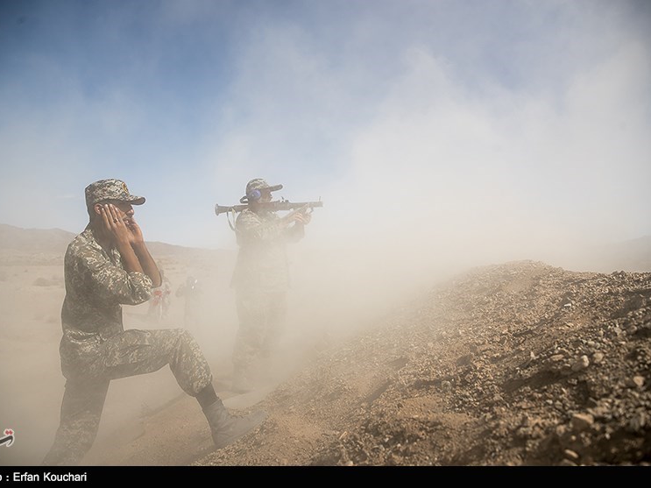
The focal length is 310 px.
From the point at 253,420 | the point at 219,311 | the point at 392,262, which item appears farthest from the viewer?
the point at 392,262

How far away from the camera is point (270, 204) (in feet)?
22.2

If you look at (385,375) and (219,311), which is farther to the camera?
(219,311)

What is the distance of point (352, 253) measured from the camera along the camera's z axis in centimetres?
3479

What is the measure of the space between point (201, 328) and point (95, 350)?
33.2ft

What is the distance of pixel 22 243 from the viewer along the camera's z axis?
61746mm

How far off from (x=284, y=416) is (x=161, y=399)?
4.02 meters

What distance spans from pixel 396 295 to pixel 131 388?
8276mm

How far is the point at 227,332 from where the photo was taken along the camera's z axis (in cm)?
1196

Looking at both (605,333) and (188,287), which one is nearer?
(605,333)

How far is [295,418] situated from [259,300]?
295 centimetres

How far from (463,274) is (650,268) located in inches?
603

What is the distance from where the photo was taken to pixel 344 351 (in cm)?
541

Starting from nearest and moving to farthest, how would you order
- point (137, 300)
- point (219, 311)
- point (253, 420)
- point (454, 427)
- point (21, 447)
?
point (454, 427) → point (137, 300) → point (253, 420) → point (21, 447) → point (219, 311)

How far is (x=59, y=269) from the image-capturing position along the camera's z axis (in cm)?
2701

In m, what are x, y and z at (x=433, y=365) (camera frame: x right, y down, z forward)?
(1.12, 1.27, 3.31)

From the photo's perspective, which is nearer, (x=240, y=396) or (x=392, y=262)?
(x=240, y=396)

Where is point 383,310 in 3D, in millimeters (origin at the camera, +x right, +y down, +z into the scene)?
(1599, 1867, 8785)

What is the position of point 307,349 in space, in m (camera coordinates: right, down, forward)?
(-0.44, 2.45, 7.28)

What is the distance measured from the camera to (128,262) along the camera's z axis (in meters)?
3.28

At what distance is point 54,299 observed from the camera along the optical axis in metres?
14.9

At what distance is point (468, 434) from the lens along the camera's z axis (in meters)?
1.98

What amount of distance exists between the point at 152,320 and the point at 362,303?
974 cm
